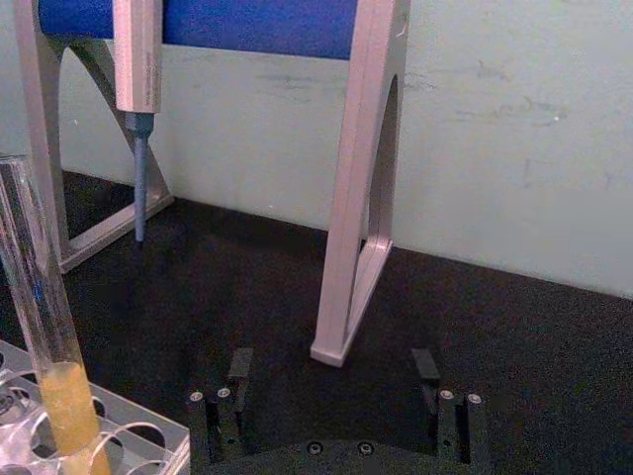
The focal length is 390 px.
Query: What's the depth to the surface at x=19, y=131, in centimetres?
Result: It's about 56.5 centimetres away.
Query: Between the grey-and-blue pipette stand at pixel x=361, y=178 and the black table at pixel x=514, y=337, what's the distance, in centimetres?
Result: I get 19.5 centimetres.
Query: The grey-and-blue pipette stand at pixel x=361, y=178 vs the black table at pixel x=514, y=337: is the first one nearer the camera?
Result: yes
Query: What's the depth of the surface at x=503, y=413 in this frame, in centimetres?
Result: Its depth is about 26.1 centimetres.
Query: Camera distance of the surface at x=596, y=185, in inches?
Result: Maybe 12.9 inches.
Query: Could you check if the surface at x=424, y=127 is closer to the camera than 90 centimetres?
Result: yes
